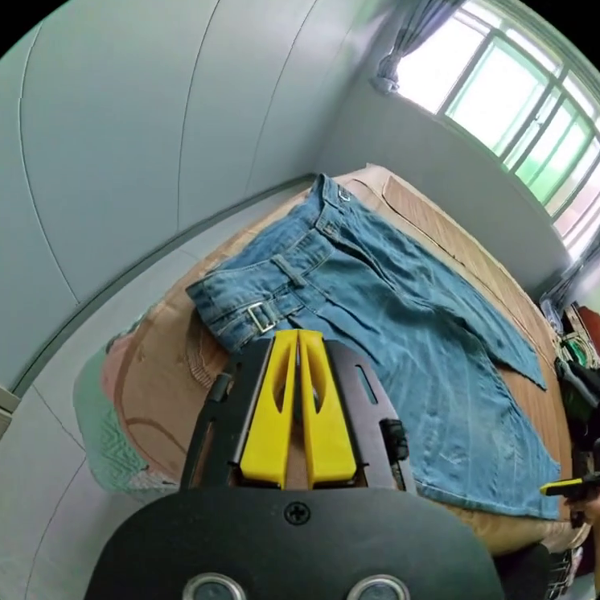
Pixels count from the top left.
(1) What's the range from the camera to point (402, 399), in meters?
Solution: 0.248m
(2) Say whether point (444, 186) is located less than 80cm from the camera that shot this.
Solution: nope
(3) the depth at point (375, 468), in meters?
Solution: 0.054m
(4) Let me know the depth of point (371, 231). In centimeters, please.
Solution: 47.9cm
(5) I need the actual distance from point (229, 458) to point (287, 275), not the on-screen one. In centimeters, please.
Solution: 22.6cm
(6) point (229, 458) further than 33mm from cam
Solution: yep
